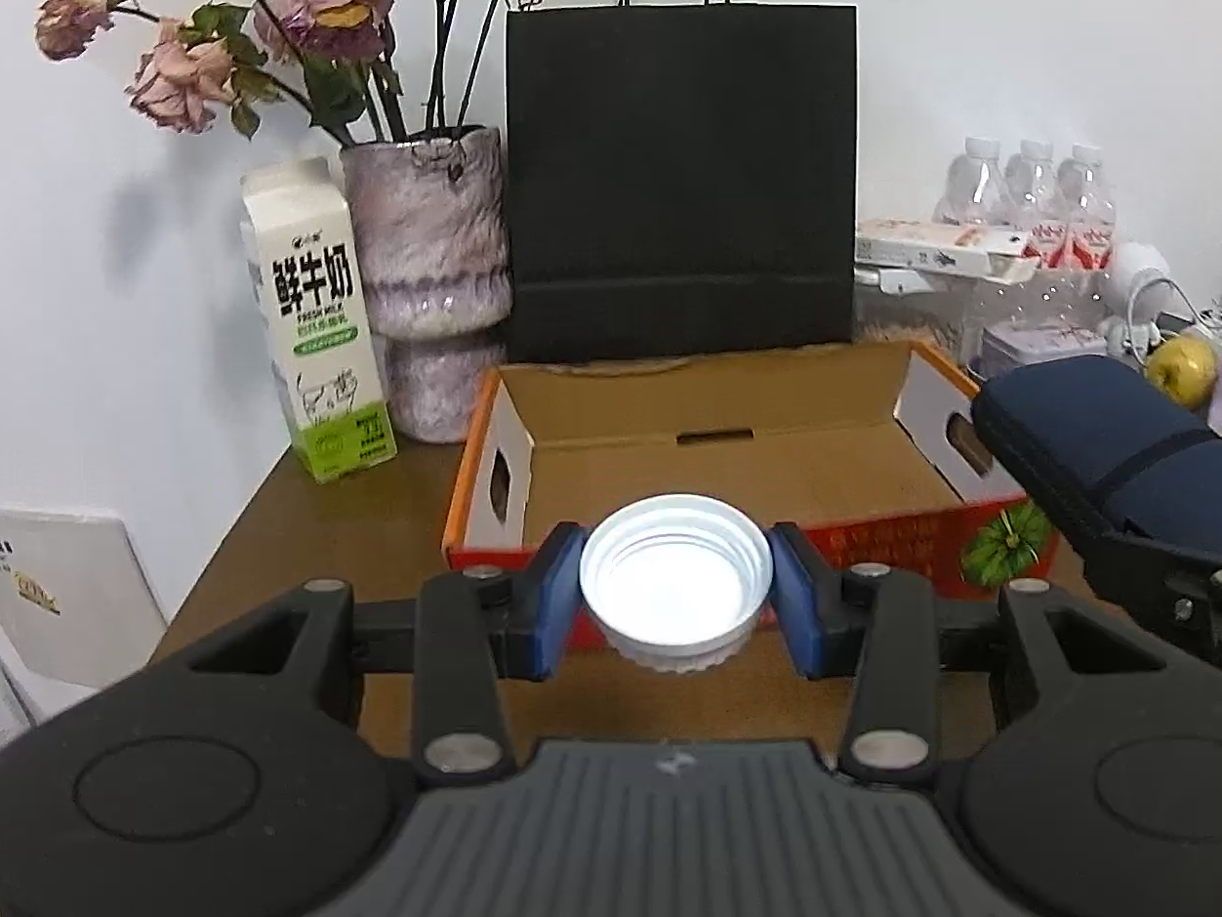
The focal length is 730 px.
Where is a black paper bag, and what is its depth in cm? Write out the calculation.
Pixel: (679, 192)
Edge pixels: (506, 182), (854, 182)
Size in the image = 854 - 506 = 348 px
True size ≈ 25.3 cm
Depth = focal length × true size / size in the image = 730 × 25.3 / 348 = 53.1 cm
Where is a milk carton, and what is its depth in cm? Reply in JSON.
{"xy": [300, 240], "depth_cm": 45.4}
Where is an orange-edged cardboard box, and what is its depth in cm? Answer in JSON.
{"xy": [853, 443], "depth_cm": 55.1}
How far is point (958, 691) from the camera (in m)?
0.31
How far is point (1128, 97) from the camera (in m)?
0.62
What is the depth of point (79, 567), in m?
0.71
